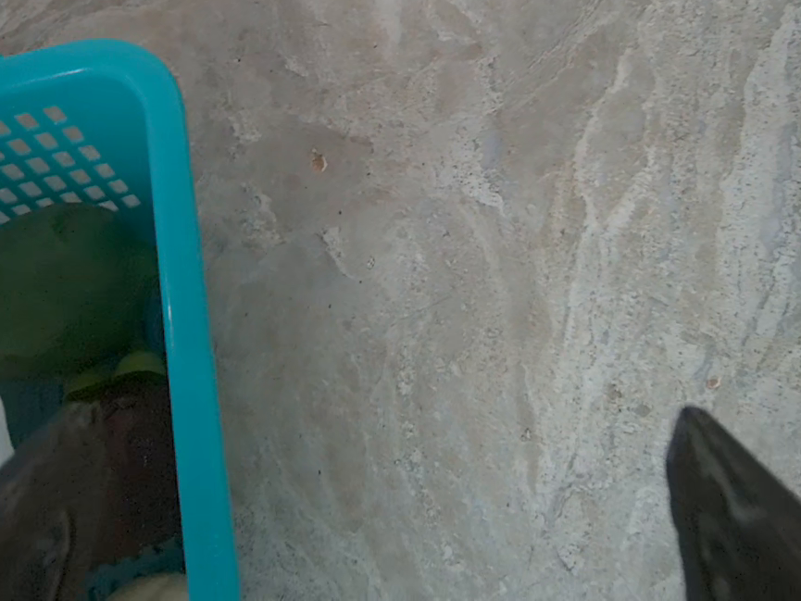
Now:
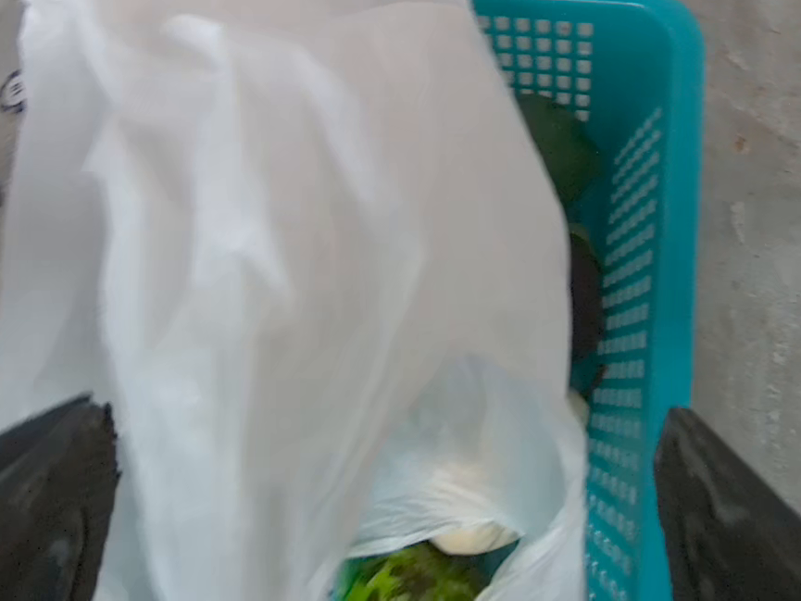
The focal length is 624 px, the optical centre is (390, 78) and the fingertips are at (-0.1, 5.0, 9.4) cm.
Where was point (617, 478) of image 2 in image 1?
out of view
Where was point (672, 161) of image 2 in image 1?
[165, 253]
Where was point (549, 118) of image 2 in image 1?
[54, 239]
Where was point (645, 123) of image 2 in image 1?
[161, 207]
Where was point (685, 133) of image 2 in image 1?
[173, 212]
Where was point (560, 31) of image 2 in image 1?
[26, 125]
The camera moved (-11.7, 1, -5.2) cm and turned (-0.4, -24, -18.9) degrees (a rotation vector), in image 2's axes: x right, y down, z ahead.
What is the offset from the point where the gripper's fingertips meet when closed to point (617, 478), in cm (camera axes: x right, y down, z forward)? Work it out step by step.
Match in image 1: out of view, so can't triangulate
Depth ≈ 25.2 cm
Right of the camera ≈ 9.2 cm
Down from the camera ≈ 15.0 cm
Offset = (right, down, depth) − fingertips = (9.2, 15.0, 25.2) − (-0.1, 5.0, 9.4) = (9.3, 10.0, 15.8) cm
Is that point where the fingertips would close? no
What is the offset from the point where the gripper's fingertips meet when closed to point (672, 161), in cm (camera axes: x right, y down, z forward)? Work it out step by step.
Match in image 1: (165, 253)
Lens distortion: small
Without the rotation = (165, 253) rotated by (0.4, 24, 18.9) degrees = (391, 201)
Shift in x = 391 − 672 = -281 px
Pixels from centre = 391 − 390 = 1 px
Depth = (focal length × move right − pixels from centre × move ahead) ÷ shift = (624 × (-11.7) − 1 × (-5.2)) ÷ (-281) = (-7300.8 − (-5.2)) ÷ (-281) = -7295.6 ÷ (-281) = 26.0 cm
Right of the camera ≈ 11.7 cm
Down from the camera ≈ 3.2 cm
Offset = (right, down, depth) − fingertips = (11.7, 3.2, 26.0) − (-0.1, 5.0, 9.4) = (11.8, -1.8, 16.6) cm
Is that point where the fingertips would close? no
